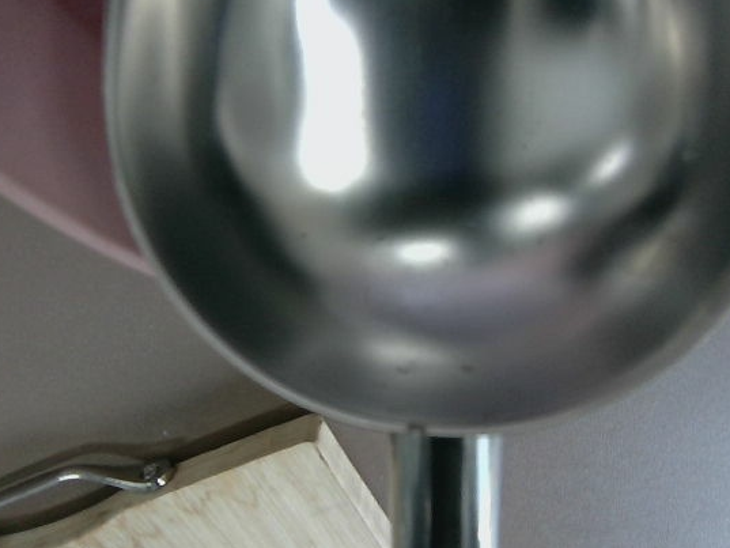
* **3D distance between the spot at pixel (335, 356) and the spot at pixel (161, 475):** 6.7 inches
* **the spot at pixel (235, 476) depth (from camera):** 8.8 inches
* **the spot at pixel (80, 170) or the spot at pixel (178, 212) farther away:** the spot at pixel (80, 170)
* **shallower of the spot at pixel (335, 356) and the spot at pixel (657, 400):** the spot at pixel (335, 356)
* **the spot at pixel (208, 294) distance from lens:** 3.7 inches
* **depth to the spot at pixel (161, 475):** 9.2 inches
